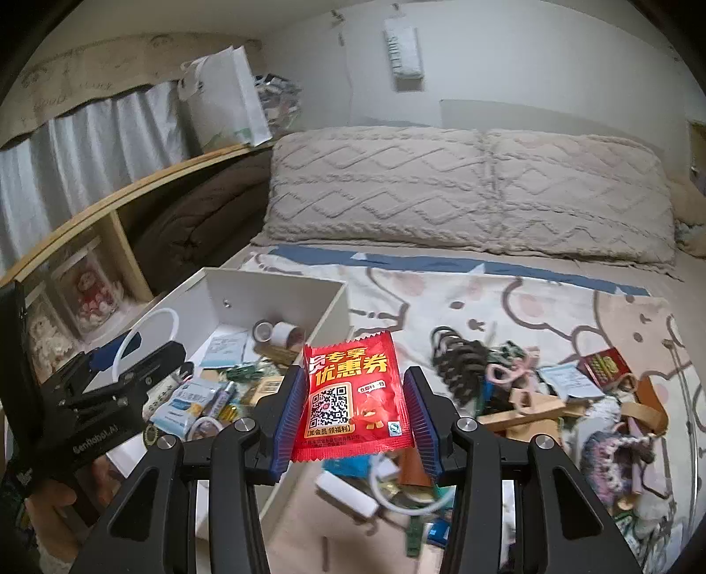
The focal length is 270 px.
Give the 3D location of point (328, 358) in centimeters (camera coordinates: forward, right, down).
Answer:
(13.3, -1.4, 2.7)

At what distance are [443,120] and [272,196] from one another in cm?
77.1

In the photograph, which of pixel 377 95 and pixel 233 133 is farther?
pixel 377 95

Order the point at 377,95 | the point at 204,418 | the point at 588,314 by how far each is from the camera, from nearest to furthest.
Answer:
the point at 204,418 < the point at 588,314 < the point at 377,95

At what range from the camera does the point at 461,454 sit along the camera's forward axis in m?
0.07

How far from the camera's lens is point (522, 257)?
1.816ft

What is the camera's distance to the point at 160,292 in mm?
547

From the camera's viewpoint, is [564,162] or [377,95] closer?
[564,162]

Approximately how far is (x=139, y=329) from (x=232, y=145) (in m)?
0.77

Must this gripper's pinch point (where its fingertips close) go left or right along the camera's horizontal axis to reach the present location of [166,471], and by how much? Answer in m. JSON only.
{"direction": "left", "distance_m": 0.053}

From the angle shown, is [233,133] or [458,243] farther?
[233,133]

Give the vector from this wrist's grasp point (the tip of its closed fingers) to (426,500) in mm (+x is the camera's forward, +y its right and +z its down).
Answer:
(55, 59, 133)

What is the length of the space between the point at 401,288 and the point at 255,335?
25.6cm

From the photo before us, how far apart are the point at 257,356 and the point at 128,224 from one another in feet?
1.88

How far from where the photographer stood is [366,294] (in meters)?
0.48

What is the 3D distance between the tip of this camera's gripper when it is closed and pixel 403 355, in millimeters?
247

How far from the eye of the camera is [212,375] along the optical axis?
1.092 feet

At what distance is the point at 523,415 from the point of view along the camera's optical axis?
8.63 inches

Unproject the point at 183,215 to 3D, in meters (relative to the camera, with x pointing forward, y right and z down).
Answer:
(0.525, -0.405, -0.207)

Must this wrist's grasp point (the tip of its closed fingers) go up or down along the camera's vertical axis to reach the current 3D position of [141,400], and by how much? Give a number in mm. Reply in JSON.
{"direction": "down", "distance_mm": 19}

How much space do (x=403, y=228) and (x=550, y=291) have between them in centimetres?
37.8

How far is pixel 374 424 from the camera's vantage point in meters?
0.10

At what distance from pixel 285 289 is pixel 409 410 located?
294 mm

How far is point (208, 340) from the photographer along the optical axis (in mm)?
423

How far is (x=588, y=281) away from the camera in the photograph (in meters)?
0.38

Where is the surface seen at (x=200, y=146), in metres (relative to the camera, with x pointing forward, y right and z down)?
(0.763, -0.571, -0.580)

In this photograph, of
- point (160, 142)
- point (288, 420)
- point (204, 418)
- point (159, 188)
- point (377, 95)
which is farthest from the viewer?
point (377, 95)
